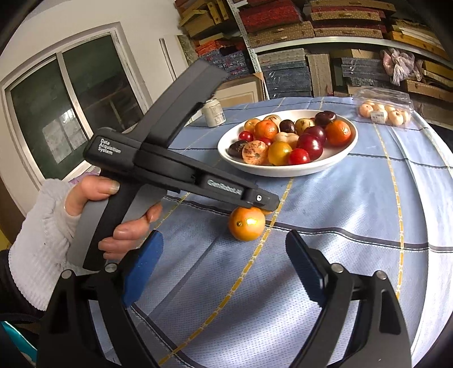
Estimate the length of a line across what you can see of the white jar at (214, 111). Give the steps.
True span: about 6.3 cm
Edge pixels: (204, 116), (222, 108)
Apparent span = sqrt((222 - 204)^2 + (116 - 108)^2) = 20 px
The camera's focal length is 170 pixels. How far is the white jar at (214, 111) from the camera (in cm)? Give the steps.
Distance from the camera = focal length * true span / apparent span = 170 * 6.3 / 20 = 53.5 cm
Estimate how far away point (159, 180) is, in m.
0.10
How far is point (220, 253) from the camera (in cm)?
17.9
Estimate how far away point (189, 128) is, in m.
0.63
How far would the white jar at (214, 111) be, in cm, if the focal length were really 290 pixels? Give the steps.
Distance from the camera = focal length * true span / apparent span = 290 * 6.3 / 20 = 91.3 cm
